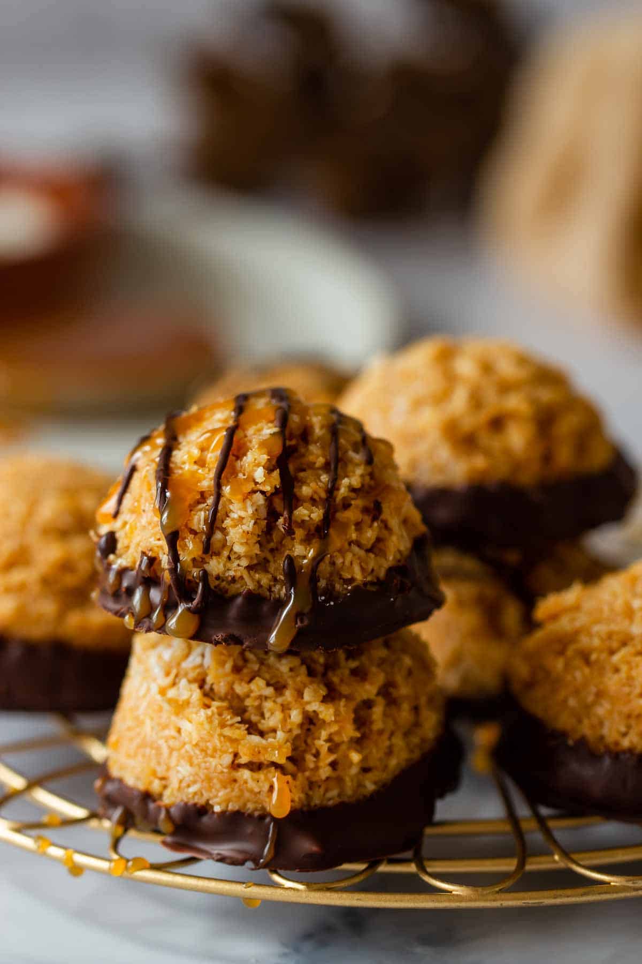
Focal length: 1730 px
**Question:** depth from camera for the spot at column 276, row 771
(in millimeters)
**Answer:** 248 millimetres

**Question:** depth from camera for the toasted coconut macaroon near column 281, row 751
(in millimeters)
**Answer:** 247 millimetres

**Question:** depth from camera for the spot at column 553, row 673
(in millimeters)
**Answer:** 268 millimetres

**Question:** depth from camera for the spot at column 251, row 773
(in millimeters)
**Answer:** 248 millimetres

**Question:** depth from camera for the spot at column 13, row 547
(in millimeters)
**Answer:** 296 millimetres

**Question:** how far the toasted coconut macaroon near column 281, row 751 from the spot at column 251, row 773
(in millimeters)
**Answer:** 6 millimetres

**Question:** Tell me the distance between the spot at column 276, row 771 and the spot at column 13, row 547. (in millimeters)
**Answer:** 73 millimetres

